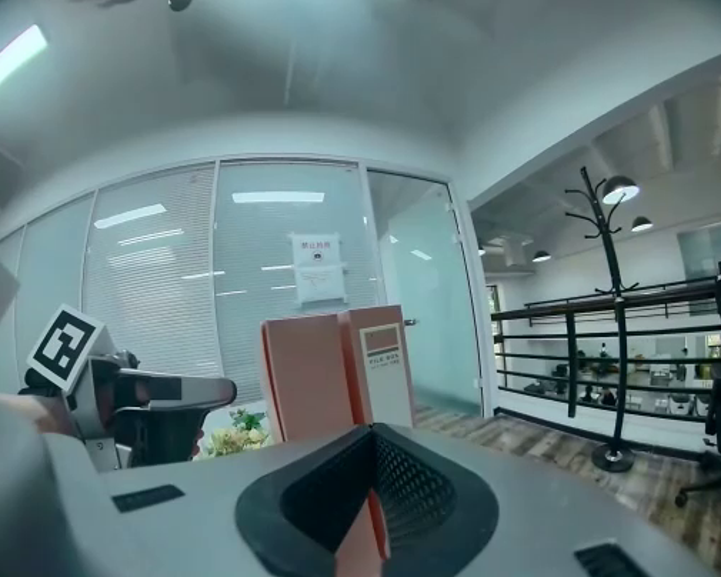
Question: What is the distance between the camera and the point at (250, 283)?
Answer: 132cm or so.

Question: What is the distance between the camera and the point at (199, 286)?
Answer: 121cm or so.

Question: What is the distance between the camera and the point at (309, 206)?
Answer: 154cm or so.

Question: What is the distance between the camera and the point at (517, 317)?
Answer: 166cm or so.

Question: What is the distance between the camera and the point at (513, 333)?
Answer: 187cm or so.

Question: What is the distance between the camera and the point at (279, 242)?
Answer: 143cm or so.

